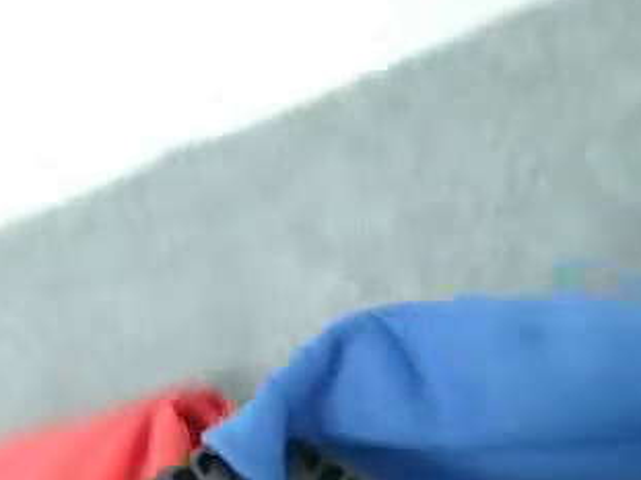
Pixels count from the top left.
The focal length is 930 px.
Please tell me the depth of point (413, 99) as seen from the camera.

48.7 cm

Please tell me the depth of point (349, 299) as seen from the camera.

43.6 cm

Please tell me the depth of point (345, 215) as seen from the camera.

46.2 cm

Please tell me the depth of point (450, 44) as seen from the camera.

49.9 cm

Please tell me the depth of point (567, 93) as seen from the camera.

45.9 cm

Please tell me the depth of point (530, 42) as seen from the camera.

48.2 cm

